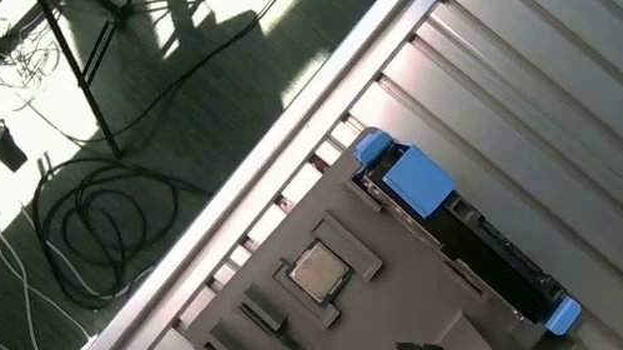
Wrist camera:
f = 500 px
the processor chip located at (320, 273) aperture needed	3.4 centimeters
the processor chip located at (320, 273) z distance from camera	35.5 centimeters
